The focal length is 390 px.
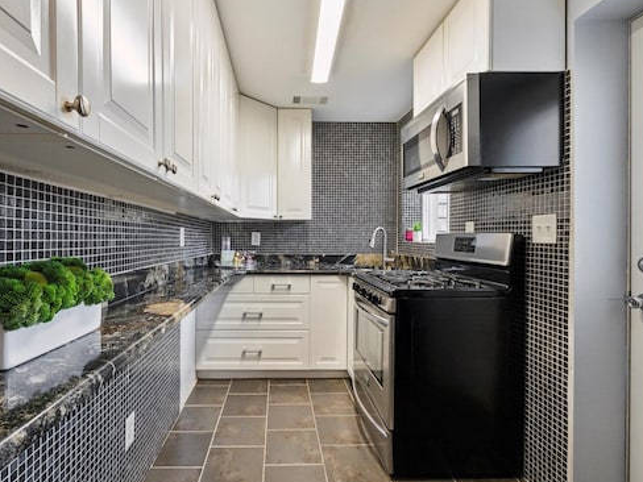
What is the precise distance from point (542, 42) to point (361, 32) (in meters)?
0.95

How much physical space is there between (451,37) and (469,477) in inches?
87.5

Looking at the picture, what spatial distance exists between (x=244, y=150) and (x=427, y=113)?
1.70 m

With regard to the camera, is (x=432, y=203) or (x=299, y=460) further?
(x=432, y=203)

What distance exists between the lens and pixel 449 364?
199 cm

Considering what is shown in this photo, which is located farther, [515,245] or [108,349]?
[515,245]

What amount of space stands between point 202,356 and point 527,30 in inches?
115

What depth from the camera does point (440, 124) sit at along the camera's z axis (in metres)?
2.02

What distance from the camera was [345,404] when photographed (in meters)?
2.77

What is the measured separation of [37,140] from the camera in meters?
0.67

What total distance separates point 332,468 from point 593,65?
7.09 feet

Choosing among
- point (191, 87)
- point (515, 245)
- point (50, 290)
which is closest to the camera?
point (50, 290)

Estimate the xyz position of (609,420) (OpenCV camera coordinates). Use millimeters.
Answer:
(1146, 722, 1722)

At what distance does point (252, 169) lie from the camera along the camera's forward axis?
3403 mm

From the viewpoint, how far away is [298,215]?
11.8 feet

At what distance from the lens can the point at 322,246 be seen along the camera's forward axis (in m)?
3.93

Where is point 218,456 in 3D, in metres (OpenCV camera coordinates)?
(-0.54, 1.12, 2.02)

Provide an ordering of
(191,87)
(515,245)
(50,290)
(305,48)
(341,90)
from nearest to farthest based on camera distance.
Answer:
(50,290) < (191,87) < (515,245) < (305,48) < (341,90)

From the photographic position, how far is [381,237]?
13.1ft

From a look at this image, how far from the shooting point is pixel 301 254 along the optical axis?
3895 millimetres

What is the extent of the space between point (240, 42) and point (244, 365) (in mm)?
2363

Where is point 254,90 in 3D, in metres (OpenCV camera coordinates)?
(-0.55, -1.24, 3.17)

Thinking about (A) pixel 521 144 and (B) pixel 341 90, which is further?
(B) pixel 341 90
